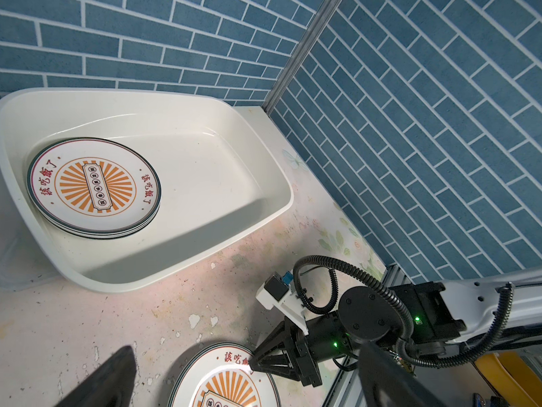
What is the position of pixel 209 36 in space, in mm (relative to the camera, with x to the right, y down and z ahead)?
(-149, -364, 553)

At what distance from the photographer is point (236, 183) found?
574 millimetres

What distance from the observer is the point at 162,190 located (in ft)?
1.44

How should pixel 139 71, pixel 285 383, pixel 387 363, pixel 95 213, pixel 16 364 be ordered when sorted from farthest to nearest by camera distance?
pixel 139 71
pixel 285 383
pixel 95 213
pixel 16 364
pixel 387 363

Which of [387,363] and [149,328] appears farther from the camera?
[149,328]

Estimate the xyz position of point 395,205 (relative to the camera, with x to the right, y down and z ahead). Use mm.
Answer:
(399, 12, 799)

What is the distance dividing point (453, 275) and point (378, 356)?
0.86 meters

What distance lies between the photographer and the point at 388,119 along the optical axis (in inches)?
29.68

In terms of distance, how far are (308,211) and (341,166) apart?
257 mm

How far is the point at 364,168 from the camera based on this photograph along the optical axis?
0.82m

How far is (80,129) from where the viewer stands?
0.38 m

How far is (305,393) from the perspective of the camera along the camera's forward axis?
39.0 cm

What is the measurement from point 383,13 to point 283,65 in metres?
0.30

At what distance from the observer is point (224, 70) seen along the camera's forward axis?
664 mm

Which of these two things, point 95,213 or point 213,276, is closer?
point 95,213

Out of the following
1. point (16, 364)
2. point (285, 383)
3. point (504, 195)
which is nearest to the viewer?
point (16, 364)

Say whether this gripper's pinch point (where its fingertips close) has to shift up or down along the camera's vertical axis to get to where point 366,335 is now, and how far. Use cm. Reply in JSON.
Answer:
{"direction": "down", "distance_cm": 8.1}

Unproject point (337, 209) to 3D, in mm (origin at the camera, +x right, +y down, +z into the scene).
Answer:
(219, 25, 811)

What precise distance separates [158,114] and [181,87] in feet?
0.53

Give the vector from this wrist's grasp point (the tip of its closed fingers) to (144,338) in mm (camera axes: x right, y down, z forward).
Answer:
(-170, 122, 205)

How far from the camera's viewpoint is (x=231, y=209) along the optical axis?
0.52 m

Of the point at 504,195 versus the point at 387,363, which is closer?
the point at 387,363

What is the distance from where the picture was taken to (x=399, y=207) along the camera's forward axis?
0.79m

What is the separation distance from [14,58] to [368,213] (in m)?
0.94

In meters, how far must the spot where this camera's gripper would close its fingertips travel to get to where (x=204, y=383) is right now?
0.30

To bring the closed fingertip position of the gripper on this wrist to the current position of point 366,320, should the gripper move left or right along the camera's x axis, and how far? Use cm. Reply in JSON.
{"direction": "right", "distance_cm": 11.9}

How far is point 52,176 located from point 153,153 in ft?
0.62
